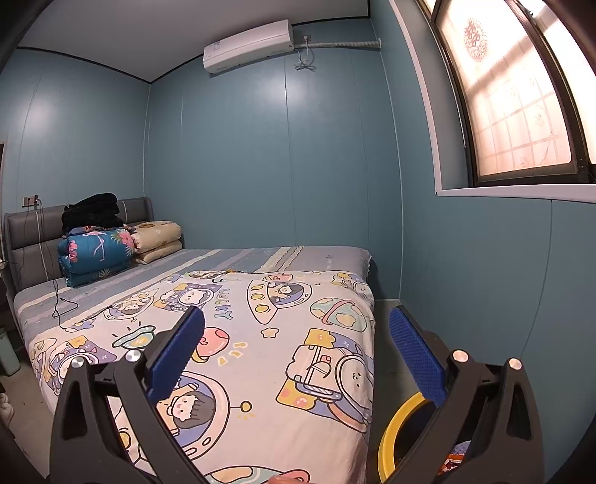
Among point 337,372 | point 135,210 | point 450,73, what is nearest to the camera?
point 337,372

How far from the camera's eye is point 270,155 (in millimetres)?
1809

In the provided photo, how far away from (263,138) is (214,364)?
5.843 ft

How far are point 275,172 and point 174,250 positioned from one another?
1.229 metres

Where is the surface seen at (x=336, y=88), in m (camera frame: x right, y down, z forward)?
(0.316, -1.258, 1.556)

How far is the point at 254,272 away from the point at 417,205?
3.330 ft

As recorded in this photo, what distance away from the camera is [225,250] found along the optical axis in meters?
1.985

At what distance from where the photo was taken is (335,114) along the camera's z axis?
1.606 meters

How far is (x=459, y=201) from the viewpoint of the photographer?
1.993 feet

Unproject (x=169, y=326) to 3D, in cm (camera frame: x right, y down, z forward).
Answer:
(-41.5, 27.4, 62.1)

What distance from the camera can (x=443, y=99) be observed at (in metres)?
0.717

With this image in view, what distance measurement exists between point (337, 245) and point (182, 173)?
5.551ft

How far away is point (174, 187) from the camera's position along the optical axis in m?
2.133

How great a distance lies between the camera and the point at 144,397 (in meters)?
0.047

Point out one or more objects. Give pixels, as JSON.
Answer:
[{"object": "window", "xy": [522, 97]}, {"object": "yellow-rimmed bin", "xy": [395, 428]}]

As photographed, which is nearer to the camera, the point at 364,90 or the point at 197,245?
the point at 364,90

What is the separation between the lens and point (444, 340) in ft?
2.237

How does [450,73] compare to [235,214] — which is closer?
[450,73]
